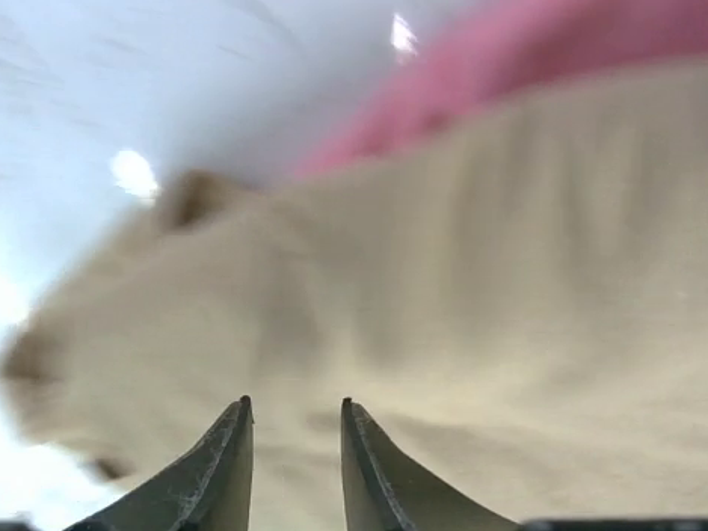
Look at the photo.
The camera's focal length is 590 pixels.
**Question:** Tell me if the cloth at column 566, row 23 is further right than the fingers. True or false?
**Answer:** True.

